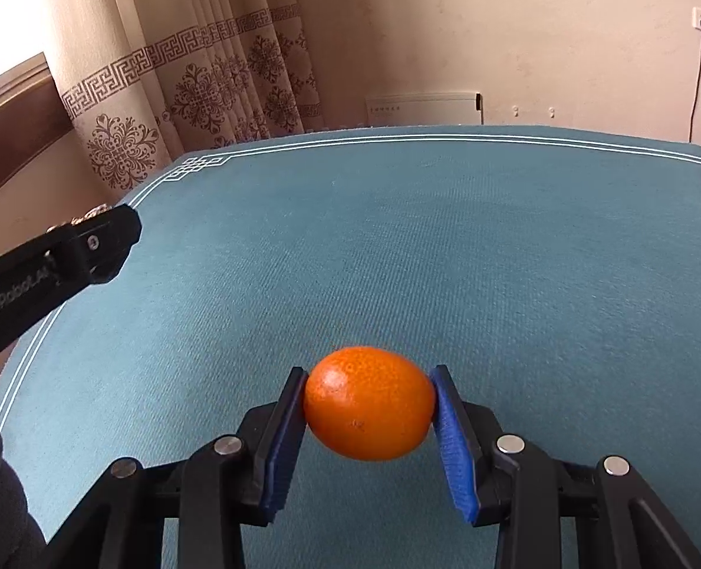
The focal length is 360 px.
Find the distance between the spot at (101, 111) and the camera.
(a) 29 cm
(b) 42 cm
b
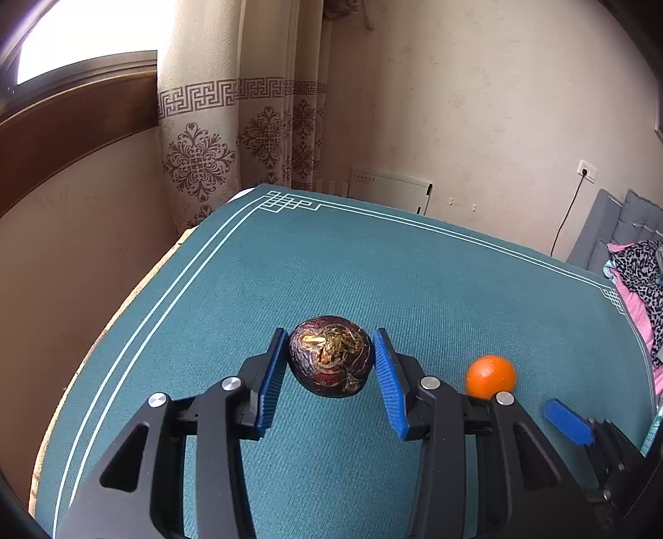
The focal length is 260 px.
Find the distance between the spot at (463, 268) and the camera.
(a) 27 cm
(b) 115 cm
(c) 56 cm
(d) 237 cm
a
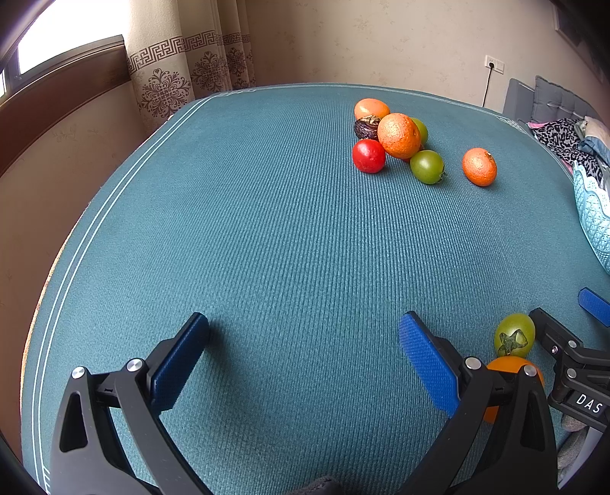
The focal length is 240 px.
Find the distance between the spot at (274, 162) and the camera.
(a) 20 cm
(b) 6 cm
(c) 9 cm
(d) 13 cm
a
